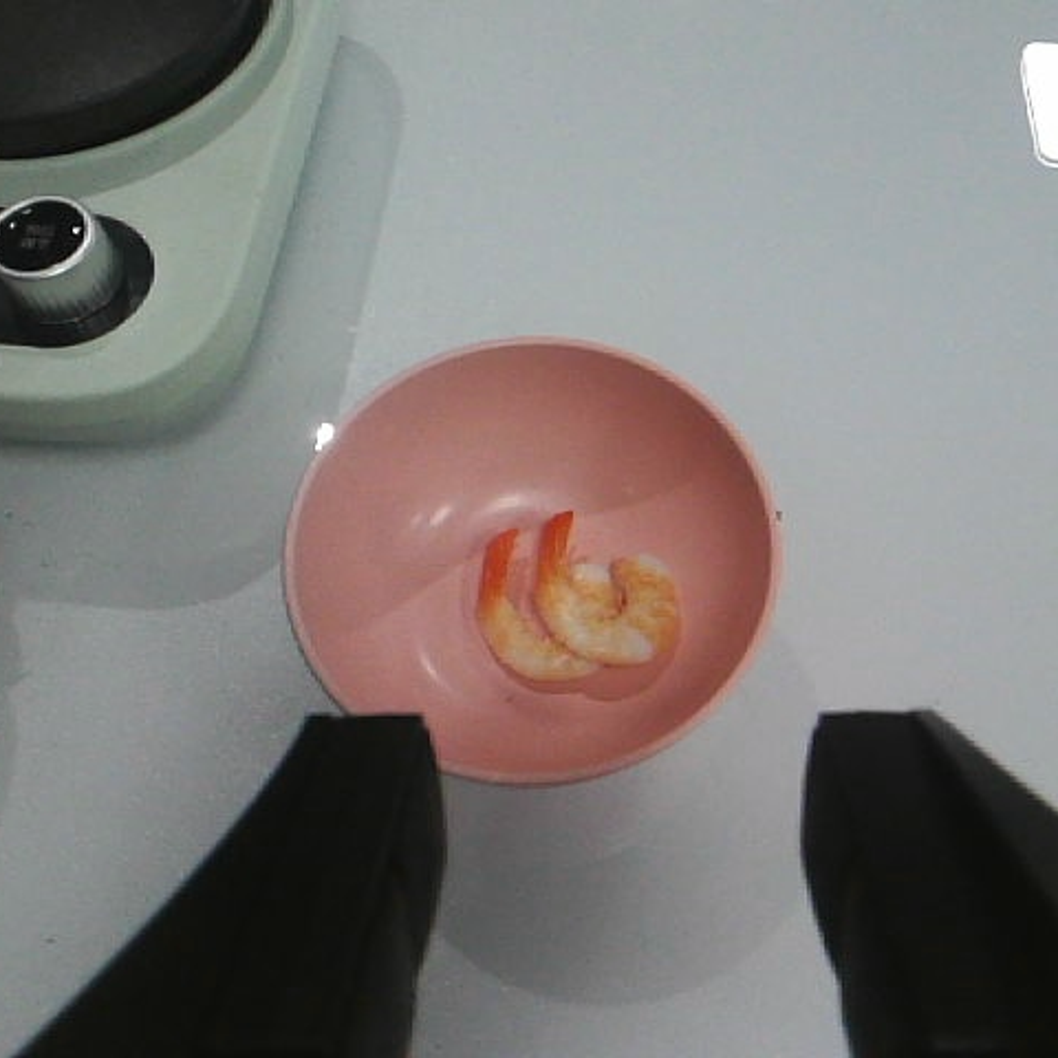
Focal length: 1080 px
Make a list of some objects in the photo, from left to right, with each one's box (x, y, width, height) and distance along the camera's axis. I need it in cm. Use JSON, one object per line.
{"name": "pink bowl", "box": [284, 337, 496, 445], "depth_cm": 33.7}
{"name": "cooked shrimp", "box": [476, 529, 121, 152], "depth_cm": 33.5}
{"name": "cooked shrimp", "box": [536, 511, 145, 155], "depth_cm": 33.2}

